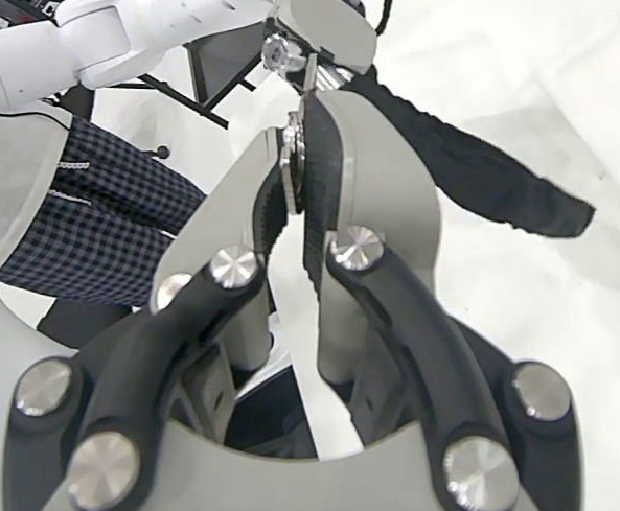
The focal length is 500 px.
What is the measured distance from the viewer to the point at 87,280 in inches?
43.56

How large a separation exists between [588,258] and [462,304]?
134mm

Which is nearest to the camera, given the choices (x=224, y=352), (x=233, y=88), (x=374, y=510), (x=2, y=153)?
(x=374, y=510)

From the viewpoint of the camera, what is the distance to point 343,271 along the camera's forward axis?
86 millimetres

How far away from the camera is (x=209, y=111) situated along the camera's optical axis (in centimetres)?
151.9

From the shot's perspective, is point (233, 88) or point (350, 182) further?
point (233, 88)

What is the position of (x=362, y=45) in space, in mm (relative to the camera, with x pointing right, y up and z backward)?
(28, 115, -260)

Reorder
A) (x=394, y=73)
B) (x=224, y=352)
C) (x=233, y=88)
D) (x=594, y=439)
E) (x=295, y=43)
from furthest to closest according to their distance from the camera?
(x=233, y=88)
(x=394, y=73)
(x=594, y=439)
(x=295, y=43)
(x=224, y=352)

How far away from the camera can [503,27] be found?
1.933ft

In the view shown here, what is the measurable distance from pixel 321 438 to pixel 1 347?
13.65 inches

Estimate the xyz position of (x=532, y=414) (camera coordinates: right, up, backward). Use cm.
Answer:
(3.1, -2.2, -7.4)

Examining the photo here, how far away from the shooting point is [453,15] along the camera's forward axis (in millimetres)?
648

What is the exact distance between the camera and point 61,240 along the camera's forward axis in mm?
1022

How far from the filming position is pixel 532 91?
0.55 meters

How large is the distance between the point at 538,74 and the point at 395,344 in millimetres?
523

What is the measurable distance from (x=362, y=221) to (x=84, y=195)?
1114mm

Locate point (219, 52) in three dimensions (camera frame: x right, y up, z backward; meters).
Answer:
(-0.311, 0.660, -1.557)

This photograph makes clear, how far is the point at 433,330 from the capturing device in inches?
3.12

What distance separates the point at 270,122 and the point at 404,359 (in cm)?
81.8

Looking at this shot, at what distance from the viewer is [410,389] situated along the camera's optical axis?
7.7 cm

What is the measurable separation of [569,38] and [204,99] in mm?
1205

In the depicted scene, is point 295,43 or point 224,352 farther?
point 295,43
